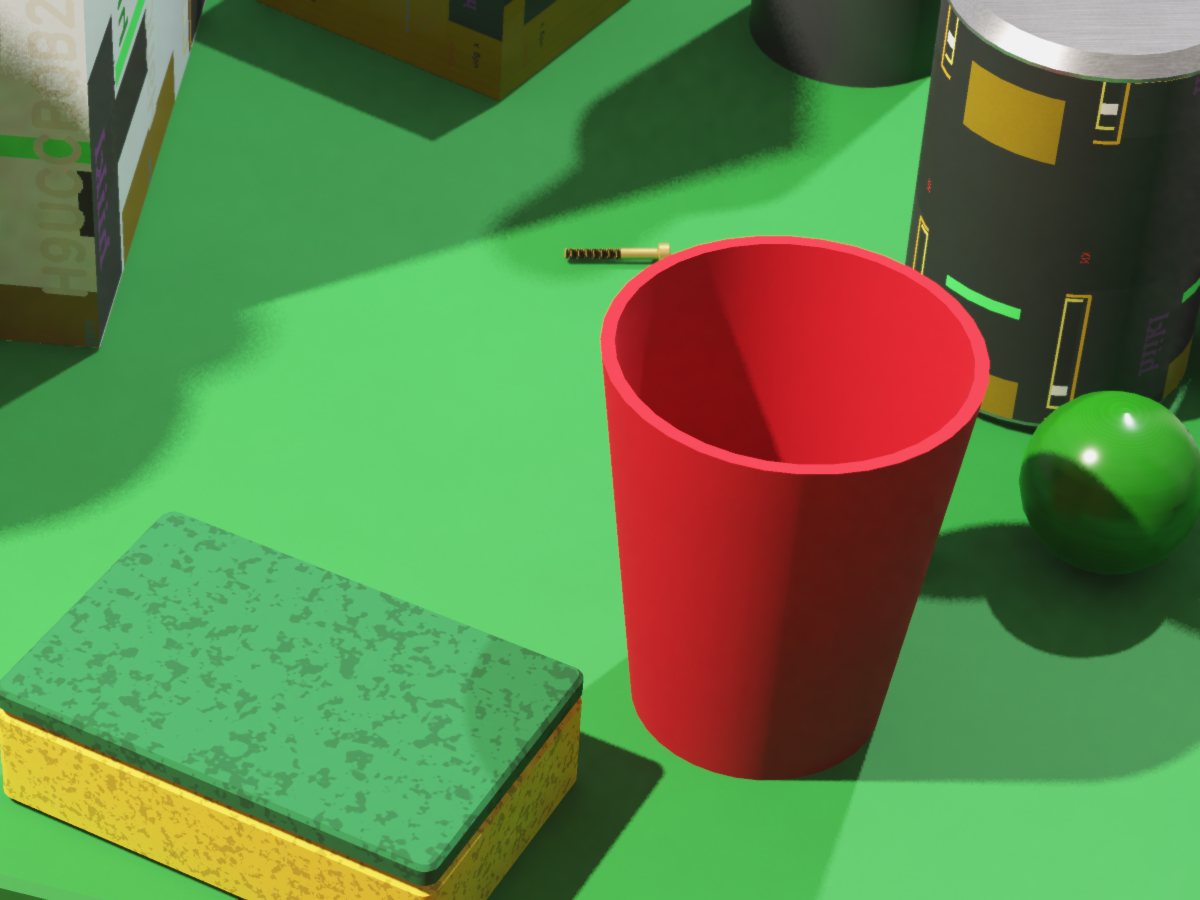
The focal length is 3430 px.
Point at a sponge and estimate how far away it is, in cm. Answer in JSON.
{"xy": [287, 727], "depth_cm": 70.5}
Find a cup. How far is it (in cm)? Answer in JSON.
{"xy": [768, 548], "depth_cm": 69.3}
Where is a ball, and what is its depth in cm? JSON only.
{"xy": [1111, 482], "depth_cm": 77.8}
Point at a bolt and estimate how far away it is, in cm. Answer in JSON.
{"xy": [620, 253], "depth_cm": 88.9}
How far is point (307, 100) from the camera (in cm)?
94.3
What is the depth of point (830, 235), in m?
0.907
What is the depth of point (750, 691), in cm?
72.6
